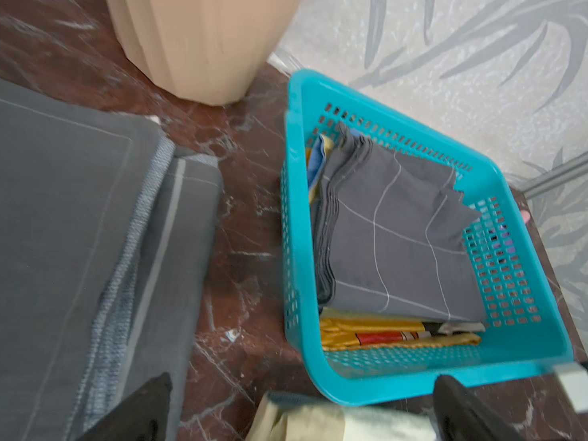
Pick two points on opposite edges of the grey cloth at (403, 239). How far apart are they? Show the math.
Actual size ≈ 17.4 cm
Edges: (395, 314), (412, 156)
Size in pixels = √((412 − 395)² + (314 − 156)²) = 159 px
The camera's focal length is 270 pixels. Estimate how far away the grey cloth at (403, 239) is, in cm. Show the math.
Depth = focal length × actual size ÷ size in pixels = 270 × 17.4 ÷ 159 = 29.5 cm
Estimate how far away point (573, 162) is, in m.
0.651
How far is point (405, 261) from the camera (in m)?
0.307
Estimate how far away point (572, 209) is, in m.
0.660
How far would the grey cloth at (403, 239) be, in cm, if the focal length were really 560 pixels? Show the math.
Depth = focal length × actual size ÷ size in pixels = 560 × 17.4 ÷ 159 = 61.3 cm
